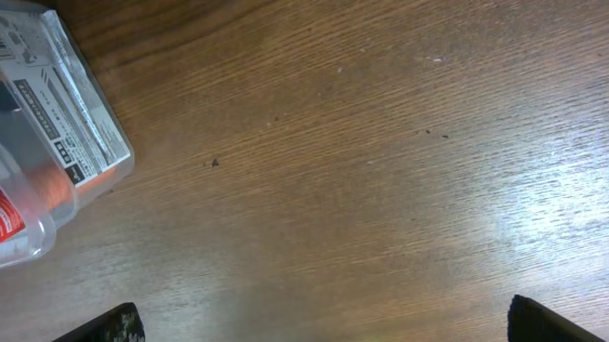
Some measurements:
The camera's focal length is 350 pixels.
the container at x=50, y=152 left/right from fingers = left: 13.4 cm
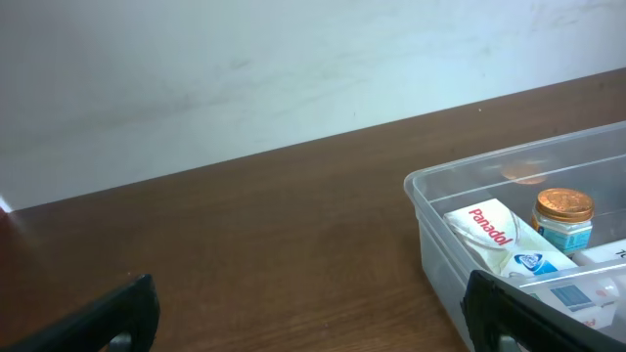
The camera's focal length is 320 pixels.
the container at x=574, y=160 left/right from fingers = right: 24.2 cm
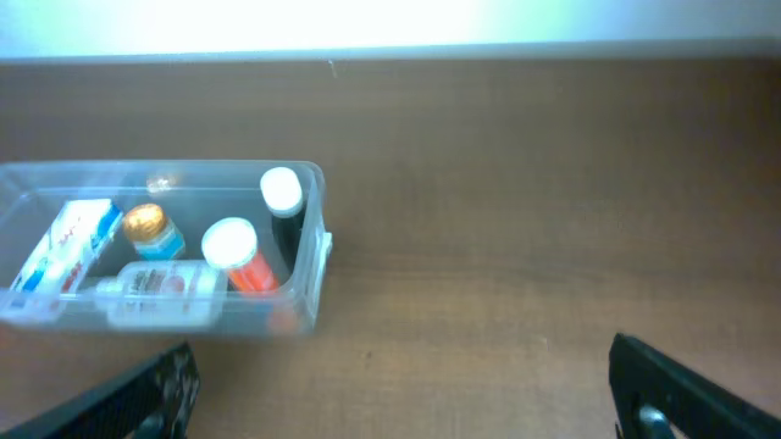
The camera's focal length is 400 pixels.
the container at x=204, y=193 left/right from fingers = left: 18.1 cm
